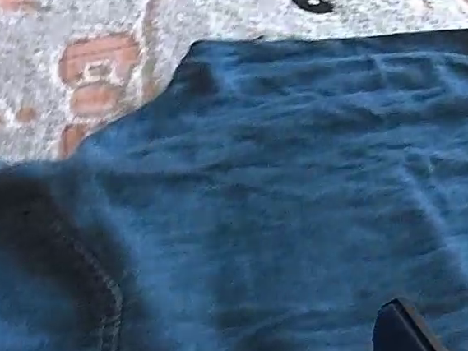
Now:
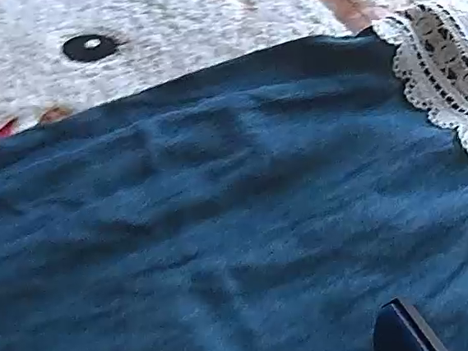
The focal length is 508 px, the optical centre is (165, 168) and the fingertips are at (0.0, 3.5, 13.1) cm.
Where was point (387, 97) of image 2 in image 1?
out of view
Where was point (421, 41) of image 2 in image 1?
out of view
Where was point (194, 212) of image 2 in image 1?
[406, 117]
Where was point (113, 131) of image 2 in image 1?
[350, 56]
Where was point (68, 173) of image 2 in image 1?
[319, 75]
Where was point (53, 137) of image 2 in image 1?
[305, 50]
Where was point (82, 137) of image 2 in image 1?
[327, 55]
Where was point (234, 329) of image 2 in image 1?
[434, 195]
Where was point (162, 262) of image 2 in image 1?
[388, 143]
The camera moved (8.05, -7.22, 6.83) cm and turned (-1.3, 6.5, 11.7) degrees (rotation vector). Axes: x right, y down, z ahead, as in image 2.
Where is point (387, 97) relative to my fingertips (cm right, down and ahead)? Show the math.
Same point in image 1: out of view, so can't triangulate
Estimated depth ≈ 22.3 cm
Right of the camera ≈ 10.5 cm
Down from the camera ≈ -3.4 cm
From the fingertips = (right, down, depth) - fingertips = (10.5, -3.4, 22.3) - (0.0, 3.5, 13.1) = (10.5, -6.9, 9.2) cm
Between the fingers? no
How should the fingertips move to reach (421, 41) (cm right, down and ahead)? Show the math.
Same point in image 1: out of view, so can't triangulate
Estimated depth ≈ 23.2 cm
Right of the camera ≈ 13.2 cm
Down from the camera ≈ -6.6 cm
From the fingertips = (right, down, depth) - fingertips = (13.2, -6.6, 23.2) - (0.0, 3.5, 13.1) = (13.2, -10.1, 10.1) cm
Between the fingers? no
